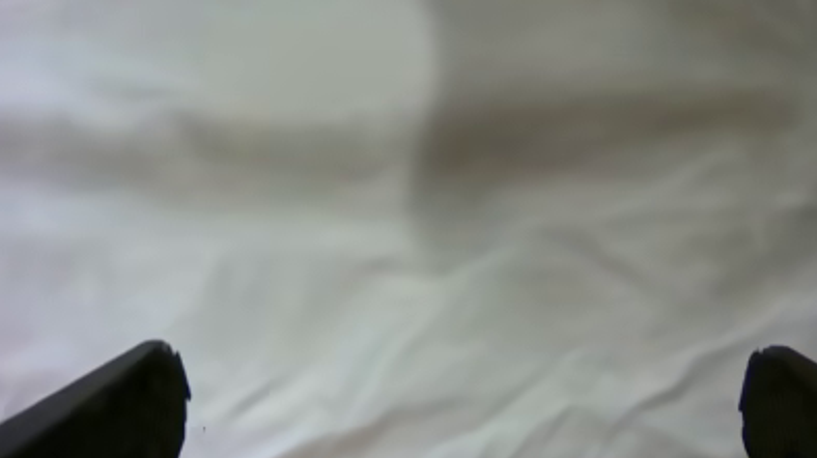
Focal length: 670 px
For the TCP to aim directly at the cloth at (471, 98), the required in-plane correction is 0.2 cm to the right and 0.3 cm up.
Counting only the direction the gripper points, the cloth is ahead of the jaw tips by 10.2 cm.
